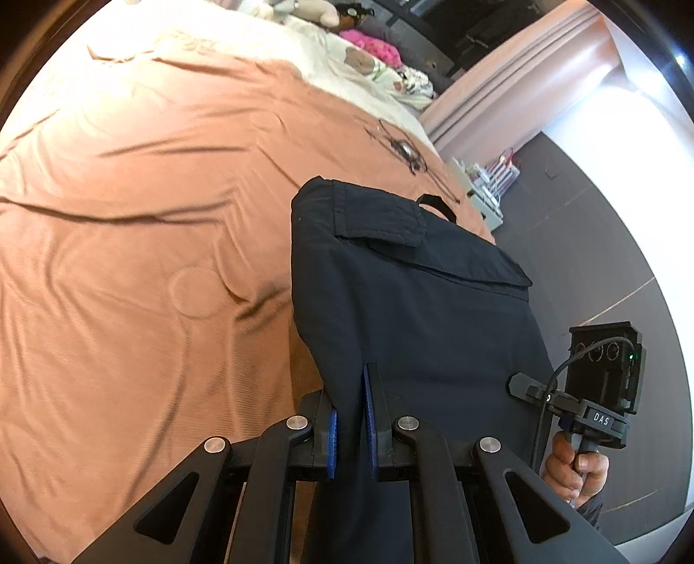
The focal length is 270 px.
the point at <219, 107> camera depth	31.5 cm
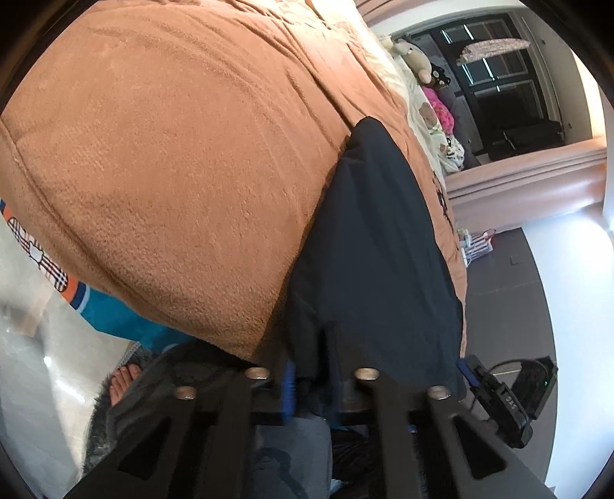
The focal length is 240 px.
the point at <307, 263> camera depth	13.2 cm
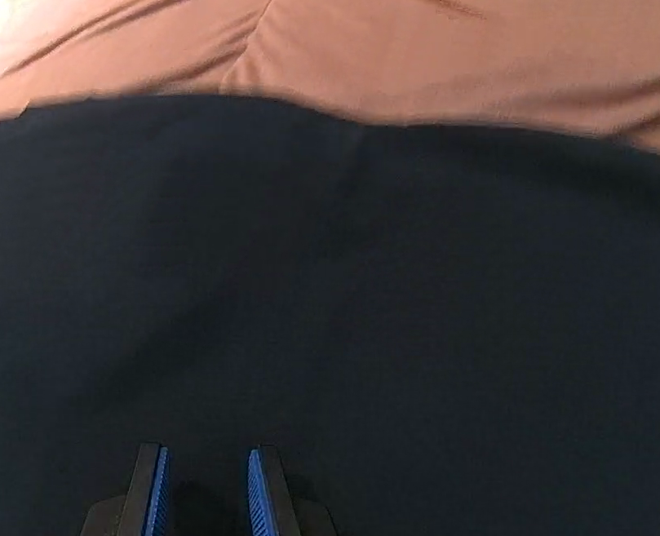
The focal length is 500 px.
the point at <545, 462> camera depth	12.8 cm
